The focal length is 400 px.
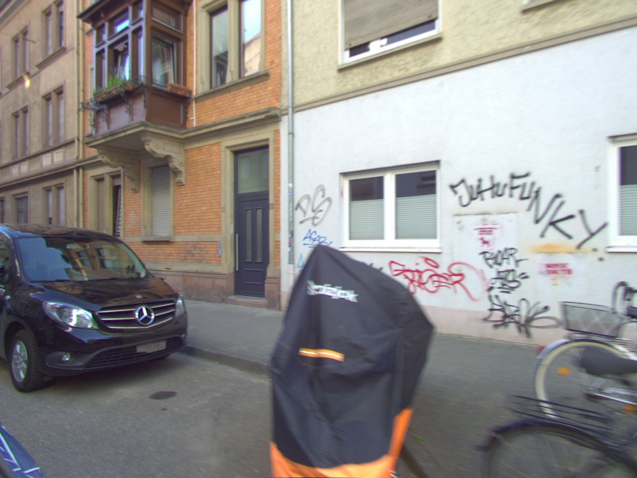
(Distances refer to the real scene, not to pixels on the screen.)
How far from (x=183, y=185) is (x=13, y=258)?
483 centimetres

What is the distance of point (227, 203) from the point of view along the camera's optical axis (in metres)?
8.88

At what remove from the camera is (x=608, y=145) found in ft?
16.0

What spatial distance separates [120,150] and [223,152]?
3.64 m

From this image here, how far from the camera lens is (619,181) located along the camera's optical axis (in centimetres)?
488

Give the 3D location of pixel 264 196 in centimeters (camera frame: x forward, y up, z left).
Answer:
(843, 88, 115)

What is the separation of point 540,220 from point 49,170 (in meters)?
15.5

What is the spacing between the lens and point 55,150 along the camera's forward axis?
46.9 ft

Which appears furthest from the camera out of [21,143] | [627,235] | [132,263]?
[21,143]

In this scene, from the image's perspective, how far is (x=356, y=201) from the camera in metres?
7.19

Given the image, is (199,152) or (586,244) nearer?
(586,244)

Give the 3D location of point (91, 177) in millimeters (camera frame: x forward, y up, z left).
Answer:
(12746, 1919, 7342)

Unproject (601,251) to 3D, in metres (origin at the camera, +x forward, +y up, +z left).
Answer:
(4.88, -0.16, -3.44)

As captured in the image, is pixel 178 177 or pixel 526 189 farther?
pixel 178 177

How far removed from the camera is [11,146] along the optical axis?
1704cm

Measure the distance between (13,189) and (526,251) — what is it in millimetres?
19634

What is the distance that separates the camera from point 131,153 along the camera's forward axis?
35.7ft

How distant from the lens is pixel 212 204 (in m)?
9.14

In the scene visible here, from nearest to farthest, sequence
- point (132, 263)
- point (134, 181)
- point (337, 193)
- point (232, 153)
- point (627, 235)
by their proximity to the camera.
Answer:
point (627, 235) < point (132, 263) < point (337, 193) < point (232, 153) < point (134, 181)

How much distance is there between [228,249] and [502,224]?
5669mm

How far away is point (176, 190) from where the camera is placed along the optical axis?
9.94m

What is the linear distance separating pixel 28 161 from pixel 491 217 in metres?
17.6

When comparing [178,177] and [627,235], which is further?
[178,177]
